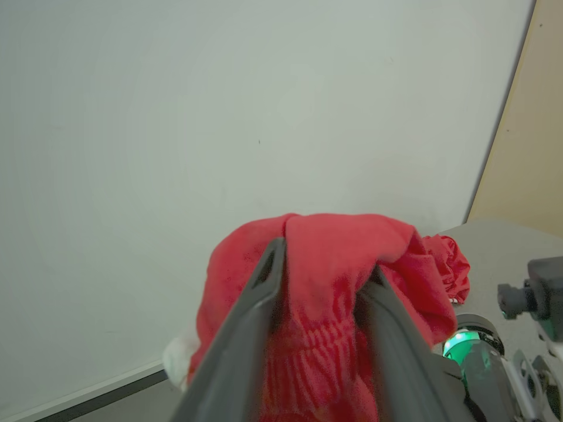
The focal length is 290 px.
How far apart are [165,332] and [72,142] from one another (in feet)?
1.515

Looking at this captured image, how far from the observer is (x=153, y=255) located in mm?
626

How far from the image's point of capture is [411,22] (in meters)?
0.846

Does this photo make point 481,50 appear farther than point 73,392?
Yes

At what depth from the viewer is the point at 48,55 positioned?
0.441 meters

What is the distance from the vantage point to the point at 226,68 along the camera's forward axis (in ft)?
1.944

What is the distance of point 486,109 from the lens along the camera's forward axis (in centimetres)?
131.9

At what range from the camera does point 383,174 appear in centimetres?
100.2

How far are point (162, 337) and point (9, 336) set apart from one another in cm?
28.3

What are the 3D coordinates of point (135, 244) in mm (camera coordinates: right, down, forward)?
(-294, 67, 599)

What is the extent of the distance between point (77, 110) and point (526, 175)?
67.97 inches

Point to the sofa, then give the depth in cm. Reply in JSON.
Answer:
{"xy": [520, 247], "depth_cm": 73.3}

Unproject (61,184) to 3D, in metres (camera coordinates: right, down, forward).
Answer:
(-0.365, -0.044, 0.499)

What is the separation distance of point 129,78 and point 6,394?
0.636 metres

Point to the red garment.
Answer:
(321, 328)

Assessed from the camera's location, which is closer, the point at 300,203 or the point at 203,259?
the point at 203,259

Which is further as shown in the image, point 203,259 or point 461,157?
point 461,157

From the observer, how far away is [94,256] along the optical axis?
22.12 inches

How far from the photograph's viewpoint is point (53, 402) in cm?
59.3
